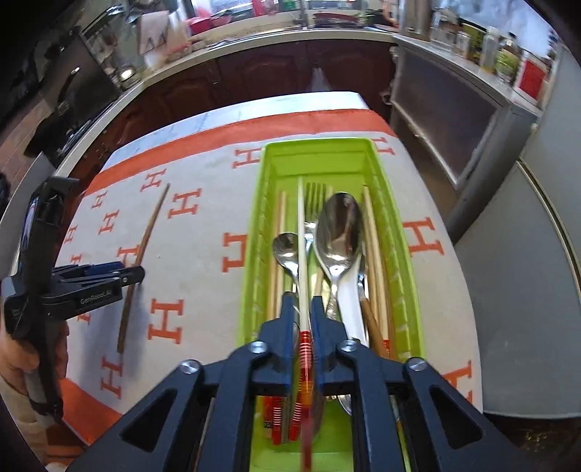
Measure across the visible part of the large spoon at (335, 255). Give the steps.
Real span ≈ 3.3 cm
Opposite edges: (316, 253), (356, 258)
Apparent span = √((356 - 316)² + (258 - 253)²) = 40 px
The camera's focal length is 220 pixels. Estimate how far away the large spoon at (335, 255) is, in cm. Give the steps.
Depth = focal length × real span / apparent span = 220 × 3.3 / 40 = 18.1 cm
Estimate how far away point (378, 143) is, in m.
0.274
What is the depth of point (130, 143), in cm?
41.9
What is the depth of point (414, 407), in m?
0.050
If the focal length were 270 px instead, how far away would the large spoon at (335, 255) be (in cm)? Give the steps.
Depth = focal length × real span / apparent span = 270 × 3.3 / 40 = 22.3 cm
